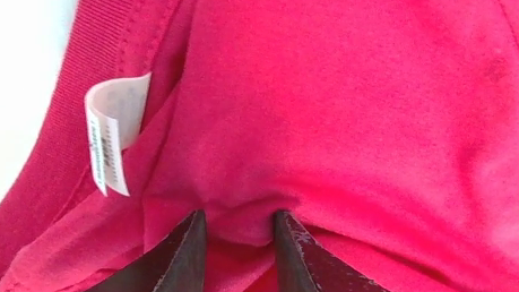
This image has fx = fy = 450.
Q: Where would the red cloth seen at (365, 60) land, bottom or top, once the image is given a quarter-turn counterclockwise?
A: Top.
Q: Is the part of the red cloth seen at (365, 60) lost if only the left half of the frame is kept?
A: Yes.
